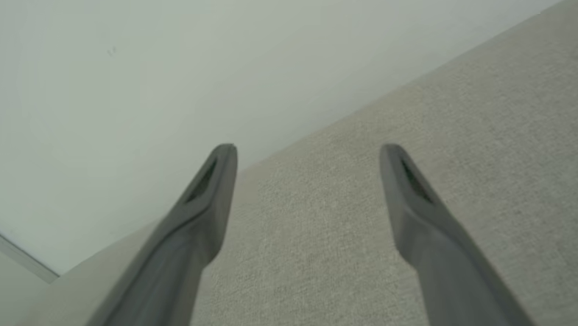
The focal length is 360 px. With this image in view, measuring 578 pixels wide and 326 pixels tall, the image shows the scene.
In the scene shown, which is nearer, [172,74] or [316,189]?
[316,189]

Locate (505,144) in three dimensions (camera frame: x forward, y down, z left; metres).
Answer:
(0.269, -0.014, -0.168)

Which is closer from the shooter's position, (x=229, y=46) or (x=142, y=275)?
(x=142, y=275)

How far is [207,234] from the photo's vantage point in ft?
0.28

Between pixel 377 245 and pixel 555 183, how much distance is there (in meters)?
0.13

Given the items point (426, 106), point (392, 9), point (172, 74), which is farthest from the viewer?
point (172, 74)

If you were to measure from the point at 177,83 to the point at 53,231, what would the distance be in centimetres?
57.9

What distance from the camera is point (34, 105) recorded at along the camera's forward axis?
2.399ft

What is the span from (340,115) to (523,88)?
396 millimetres

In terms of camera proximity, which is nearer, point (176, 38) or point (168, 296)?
point (168, 296)

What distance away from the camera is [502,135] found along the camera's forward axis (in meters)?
0.28

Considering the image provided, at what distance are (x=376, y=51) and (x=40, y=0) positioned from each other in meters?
0.59

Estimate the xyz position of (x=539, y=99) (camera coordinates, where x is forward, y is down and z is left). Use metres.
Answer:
(0.283, -0.053, -0.208)

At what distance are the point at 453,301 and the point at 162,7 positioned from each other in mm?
652

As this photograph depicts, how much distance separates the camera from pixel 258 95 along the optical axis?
67.5cm

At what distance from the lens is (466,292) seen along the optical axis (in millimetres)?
67

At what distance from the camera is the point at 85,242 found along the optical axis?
95.8cm

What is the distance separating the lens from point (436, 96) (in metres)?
0.37

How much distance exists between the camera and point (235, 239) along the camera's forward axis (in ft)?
1.28

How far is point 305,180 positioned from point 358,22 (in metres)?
0.33

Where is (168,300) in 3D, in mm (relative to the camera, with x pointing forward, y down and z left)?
(71, 26, 23)

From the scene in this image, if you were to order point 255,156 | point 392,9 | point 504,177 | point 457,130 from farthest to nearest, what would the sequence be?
point 255,156 → point 392,9 → point 457,130 → point 504,177

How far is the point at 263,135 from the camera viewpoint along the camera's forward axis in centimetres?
72.4
